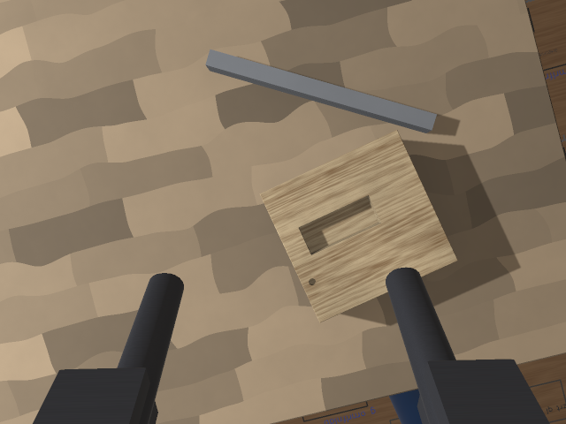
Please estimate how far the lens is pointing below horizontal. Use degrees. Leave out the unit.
87
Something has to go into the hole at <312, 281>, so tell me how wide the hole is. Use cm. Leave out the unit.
0.6
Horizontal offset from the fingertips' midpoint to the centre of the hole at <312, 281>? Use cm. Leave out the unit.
4.8
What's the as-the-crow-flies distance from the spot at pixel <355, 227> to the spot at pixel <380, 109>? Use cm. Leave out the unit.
11.8
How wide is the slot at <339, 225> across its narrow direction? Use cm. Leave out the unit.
2.8
